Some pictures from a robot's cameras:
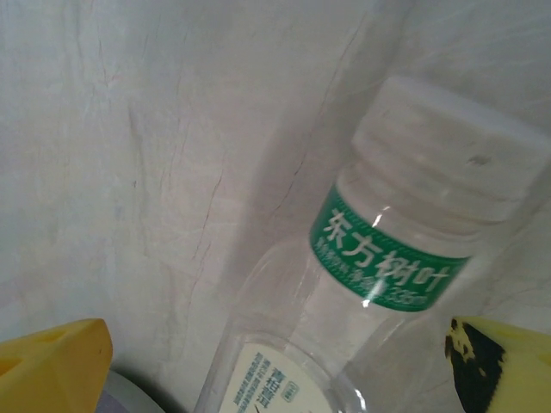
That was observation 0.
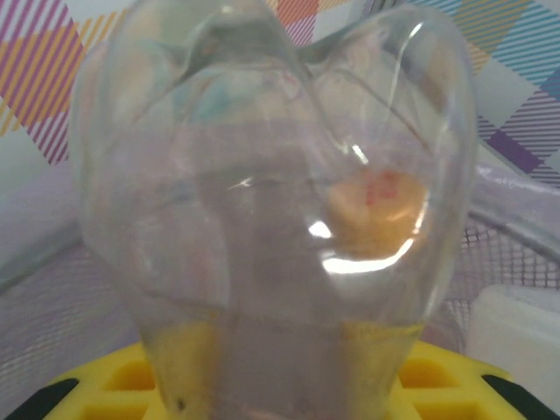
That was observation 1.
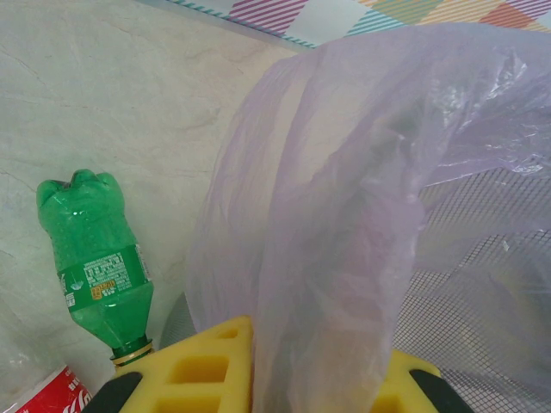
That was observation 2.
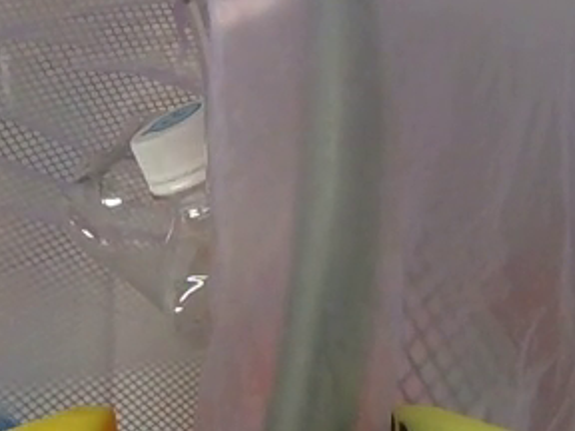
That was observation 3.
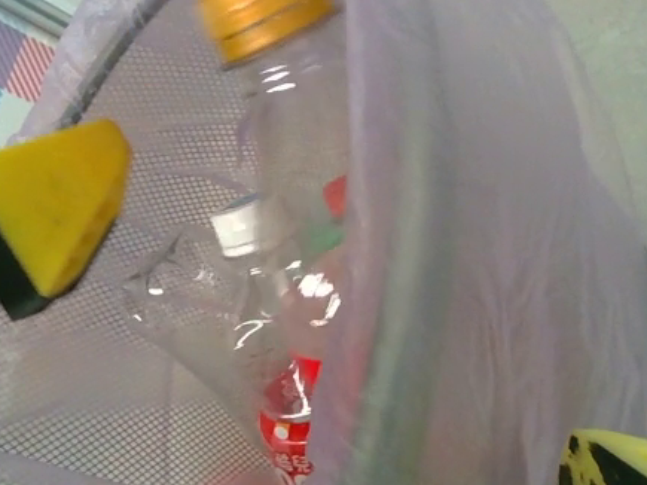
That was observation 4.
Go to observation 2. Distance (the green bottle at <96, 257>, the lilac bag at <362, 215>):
0.227 metres
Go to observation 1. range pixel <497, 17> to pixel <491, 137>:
0.195 metres
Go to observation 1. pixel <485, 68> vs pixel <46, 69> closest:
Pixel <46, 69>
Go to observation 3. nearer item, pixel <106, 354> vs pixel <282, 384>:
Pixel <282, 384>
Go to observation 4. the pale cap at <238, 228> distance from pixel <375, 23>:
0.203 metres
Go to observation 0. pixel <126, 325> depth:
0.275 metres
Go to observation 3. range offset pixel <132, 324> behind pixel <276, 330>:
0.236 metres
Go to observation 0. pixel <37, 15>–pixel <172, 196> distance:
0.144 metres
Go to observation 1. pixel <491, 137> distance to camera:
0.611 metres
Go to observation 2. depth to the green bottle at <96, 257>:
0.244 metres
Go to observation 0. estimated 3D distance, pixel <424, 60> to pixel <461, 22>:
0.013 metres
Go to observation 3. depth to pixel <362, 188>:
0.086 metres
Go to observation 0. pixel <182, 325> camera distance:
0.227 metres
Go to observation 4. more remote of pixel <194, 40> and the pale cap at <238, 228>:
The pale cap at <238, 228>
